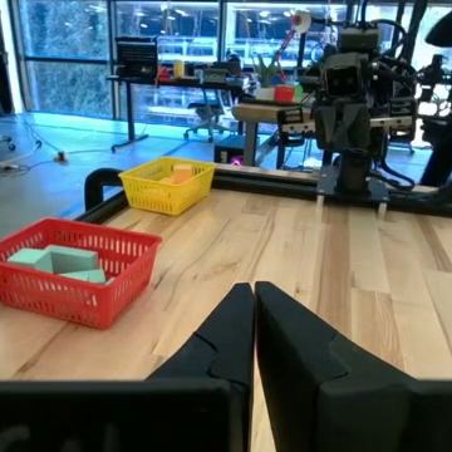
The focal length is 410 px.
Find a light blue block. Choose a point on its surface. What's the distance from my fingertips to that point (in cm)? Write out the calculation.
Where the fingertips would meet: at (252, 301), depth ≈ 11.0 cm
Light blue block: at (33, 258), depth ≈ 40.5 cm
Ahead = object depth - fingertip depth = 40.5 - 11.0 = 29.5 cm
Right of the fingertips ≈ -19.1 cm
Down from the fingertips ≈ 0.9 cm
Distance = sqrt(ahead^2 + right^2 + down^2) = sqrt(29.5^2 + (-19.1)^2 + 0.9^2) = 35.2 cm
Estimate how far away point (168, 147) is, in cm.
463.2
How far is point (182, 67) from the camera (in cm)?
450.8
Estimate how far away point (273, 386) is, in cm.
8.4
